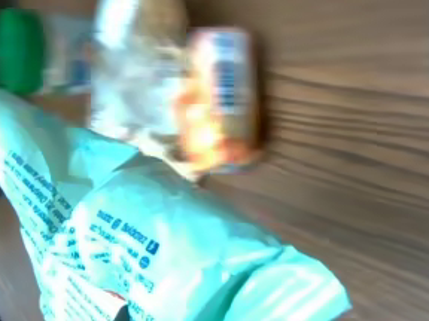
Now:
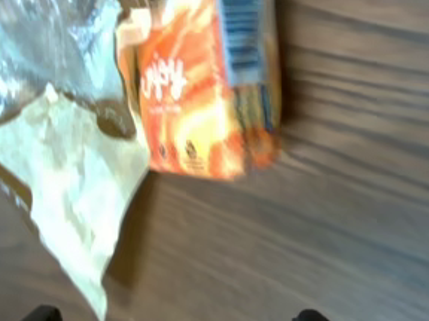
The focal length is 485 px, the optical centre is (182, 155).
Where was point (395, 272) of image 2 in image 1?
[330, 234]
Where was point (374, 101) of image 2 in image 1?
[311, 126]
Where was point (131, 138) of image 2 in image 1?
[186, 160]
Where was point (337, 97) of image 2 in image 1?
[296, 125]
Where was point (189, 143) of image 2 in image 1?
[206, 150]
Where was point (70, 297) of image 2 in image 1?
hidden
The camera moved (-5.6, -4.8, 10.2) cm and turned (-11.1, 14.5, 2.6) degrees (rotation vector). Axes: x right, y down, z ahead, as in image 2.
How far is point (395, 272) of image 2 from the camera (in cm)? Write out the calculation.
In image 1: (330, 234)
Lens distortion: small
Corrected for the turn = (330, 234) rotated by (11.1, -14.5, -2.6) degrees = (203, 134)
Parallax in x = 203 − 395 = -192 px
Pixels from centre = 203 − 182 = 21 px
Depth = (focal length × move right − pixels from centre × move ahead) ÷ parallax = (485 × (-5.6) − 21 × 10.2) ÷ (-192) = (-2716 − 214.2) ÷ (-192) = -2930.2 ÷ (-192) = 15.3 cm
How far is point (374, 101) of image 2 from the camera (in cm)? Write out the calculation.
In image 1: (311, 126)
Lens distortion: small
Corrected for the turn = (311, 126) rotated by (11.1, -14.5, -2.6) degrees = (183, 28)
Parallax in x = 183 − 374 = -191 px
Pixels from centre = 183 − 182 = 1 px
Depth = (focal length × move right − pixels from centre × move ahead) ÷ parallax = (485 × (-5.6) − 1 × 10.2) ÷ (-191) = (-2716 − 10.2) ÷ (-191) = -2726.2 ÷ (-191) = 14.3 cm
